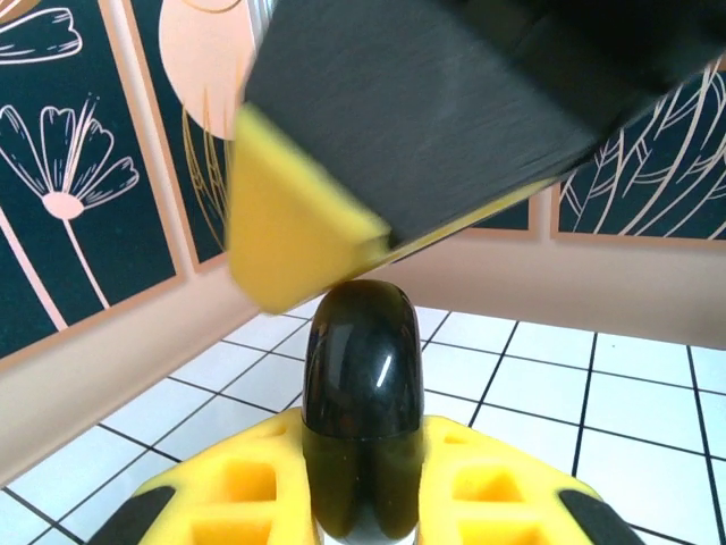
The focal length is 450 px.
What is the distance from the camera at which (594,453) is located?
0.41 metres

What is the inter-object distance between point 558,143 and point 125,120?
2.023 feet

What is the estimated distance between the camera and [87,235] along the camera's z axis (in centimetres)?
53.1

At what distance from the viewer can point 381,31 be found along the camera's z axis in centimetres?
6.4

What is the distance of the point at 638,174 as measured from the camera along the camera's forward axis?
0.57 metres

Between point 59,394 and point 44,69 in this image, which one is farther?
point 59,394

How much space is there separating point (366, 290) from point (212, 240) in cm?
65.9

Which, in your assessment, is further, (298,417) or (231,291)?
(231,291)

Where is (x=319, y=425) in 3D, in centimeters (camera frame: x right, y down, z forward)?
(-0.6, 2.3, 6.9)

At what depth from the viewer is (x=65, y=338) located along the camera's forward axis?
520mm

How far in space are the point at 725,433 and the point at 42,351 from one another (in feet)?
2.30

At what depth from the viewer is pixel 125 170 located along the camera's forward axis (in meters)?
0.56

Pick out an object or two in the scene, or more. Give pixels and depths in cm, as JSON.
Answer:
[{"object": "black case", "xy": [363, 375], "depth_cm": 6.9}]

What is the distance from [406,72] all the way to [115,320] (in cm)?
60.7

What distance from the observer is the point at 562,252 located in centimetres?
64.7

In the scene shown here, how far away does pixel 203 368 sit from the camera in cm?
61.4

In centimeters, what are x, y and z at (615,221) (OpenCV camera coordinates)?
(34.2, -7.1, 59.9)
